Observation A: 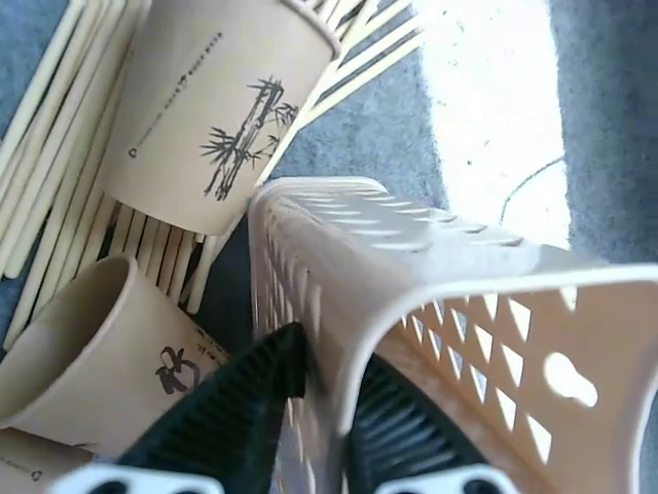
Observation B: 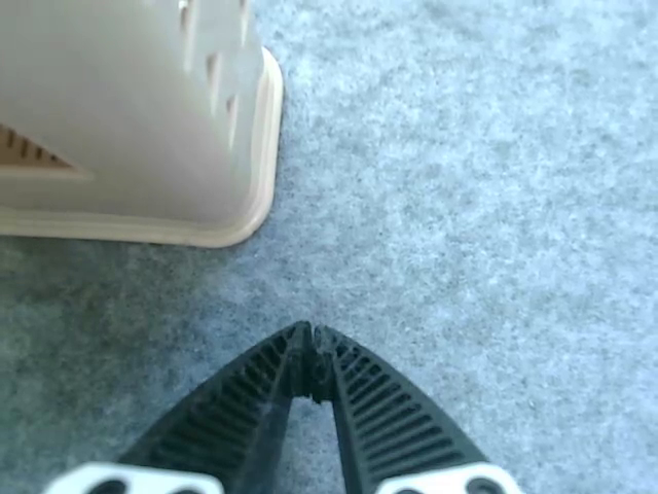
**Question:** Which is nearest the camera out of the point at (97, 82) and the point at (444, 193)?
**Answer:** the point at (97, 82)

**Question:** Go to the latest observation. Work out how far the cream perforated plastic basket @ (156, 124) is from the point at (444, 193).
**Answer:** around 9.9 cm

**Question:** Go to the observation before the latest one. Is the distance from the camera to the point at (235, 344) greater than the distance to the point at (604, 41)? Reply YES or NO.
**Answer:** NO

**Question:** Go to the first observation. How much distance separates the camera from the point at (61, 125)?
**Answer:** around 20.5 cm

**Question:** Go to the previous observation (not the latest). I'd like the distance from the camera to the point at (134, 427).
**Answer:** around 17.3 cm

